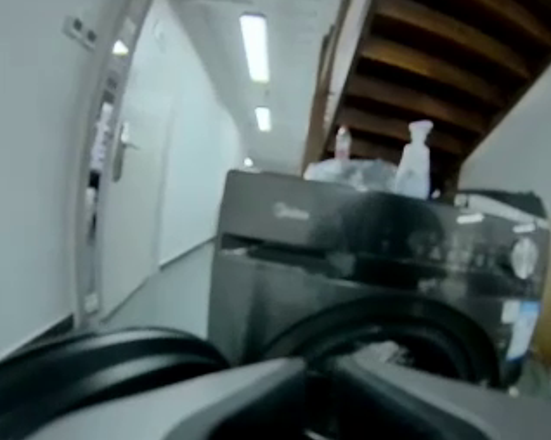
Q1. What's the depth to the spot at pixel 293,276?
A) 0.353 m
B) 0.513 m
A1. A)

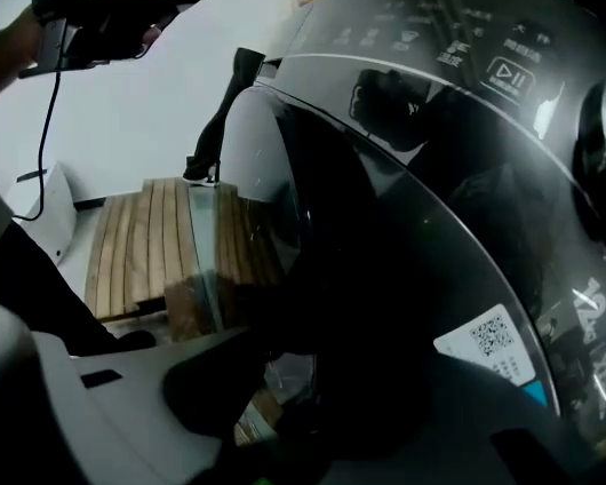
Q2. What's the depth to the spot at pixel 158,158?
A) 0.971 m
B) 1.422 m
A2. A)

